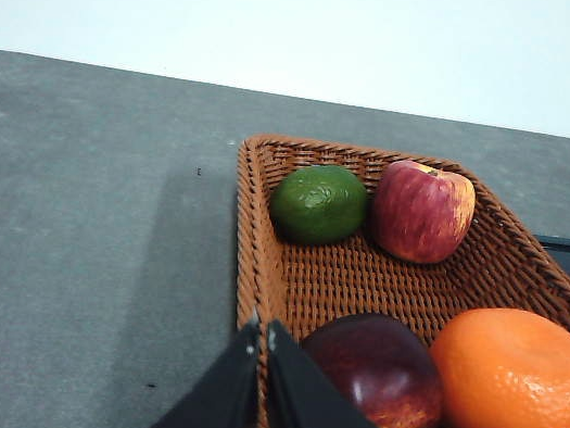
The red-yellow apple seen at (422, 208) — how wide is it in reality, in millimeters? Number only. 67
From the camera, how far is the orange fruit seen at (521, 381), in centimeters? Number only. 21.0
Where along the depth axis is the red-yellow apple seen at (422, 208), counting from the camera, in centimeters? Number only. 33.6
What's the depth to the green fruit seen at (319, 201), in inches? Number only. 13.4
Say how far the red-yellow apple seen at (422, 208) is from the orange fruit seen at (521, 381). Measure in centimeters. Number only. 14.8
